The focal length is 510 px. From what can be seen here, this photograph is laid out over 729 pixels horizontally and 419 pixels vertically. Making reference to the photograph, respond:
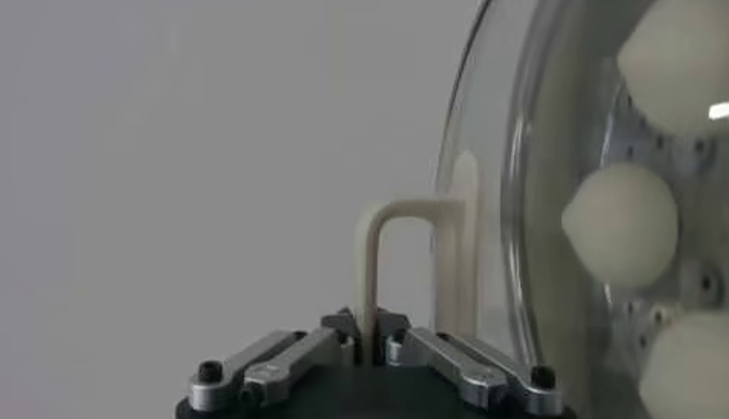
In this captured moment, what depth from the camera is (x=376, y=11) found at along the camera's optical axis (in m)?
0.541

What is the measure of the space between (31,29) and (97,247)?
0.256 m

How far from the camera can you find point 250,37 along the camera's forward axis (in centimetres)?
53.9

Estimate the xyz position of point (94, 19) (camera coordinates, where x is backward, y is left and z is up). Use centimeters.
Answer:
(-53.9, 30.1, 21.1)

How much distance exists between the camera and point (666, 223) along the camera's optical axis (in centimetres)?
29.3

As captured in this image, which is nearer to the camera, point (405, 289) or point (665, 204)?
point (665, 204)

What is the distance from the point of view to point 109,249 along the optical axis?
20.90 inches

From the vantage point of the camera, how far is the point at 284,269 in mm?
531

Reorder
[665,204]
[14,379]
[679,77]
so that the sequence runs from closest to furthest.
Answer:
1. [679,77]
2. [665,204]
3. [14,379]

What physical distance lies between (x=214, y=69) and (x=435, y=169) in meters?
0.263

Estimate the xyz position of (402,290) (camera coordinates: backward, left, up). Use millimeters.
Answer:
(-532, -39, -84)

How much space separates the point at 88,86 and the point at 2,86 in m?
0.097

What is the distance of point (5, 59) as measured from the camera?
1.758 feet

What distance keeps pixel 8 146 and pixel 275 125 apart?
0.972 feet

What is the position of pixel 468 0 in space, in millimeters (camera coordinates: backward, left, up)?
(-542, -112, 225)

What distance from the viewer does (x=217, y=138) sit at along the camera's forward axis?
539 millimetres

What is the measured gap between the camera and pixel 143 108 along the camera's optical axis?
538 mm

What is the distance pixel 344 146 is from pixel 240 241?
5.91 inches

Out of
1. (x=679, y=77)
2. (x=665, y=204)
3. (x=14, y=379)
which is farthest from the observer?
(x=14, y=379)

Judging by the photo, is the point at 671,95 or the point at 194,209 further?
the point at 194,209

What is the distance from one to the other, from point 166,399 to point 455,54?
0.477m

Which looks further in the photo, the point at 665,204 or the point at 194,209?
the point at 194,209

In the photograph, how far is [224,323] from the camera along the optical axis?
52.8cm
